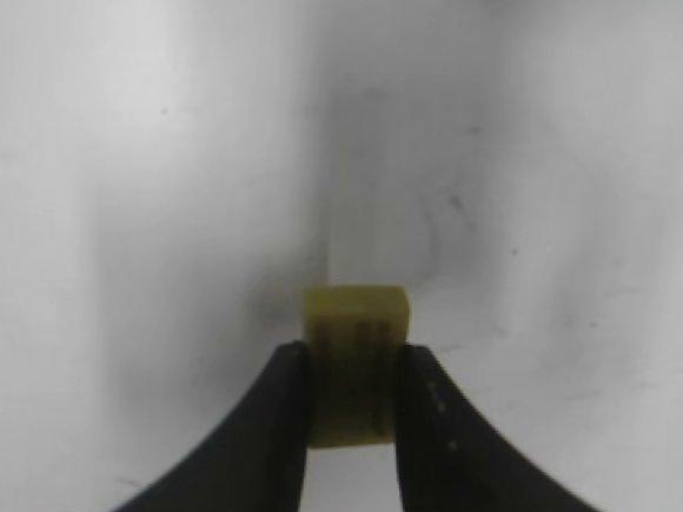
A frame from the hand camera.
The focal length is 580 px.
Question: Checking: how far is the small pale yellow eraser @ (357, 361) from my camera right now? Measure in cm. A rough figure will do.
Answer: 12

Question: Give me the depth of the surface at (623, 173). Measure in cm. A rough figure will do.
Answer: 15

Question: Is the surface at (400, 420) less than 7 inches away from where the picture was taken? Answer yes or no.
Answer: Yes.

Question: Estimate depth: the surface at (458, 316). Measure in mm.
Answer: 166

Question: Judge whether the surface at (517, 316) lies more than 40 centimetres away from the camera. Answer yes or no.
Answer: No.

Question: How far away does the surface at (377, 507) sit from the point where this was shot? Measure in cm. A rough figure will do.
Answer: 19

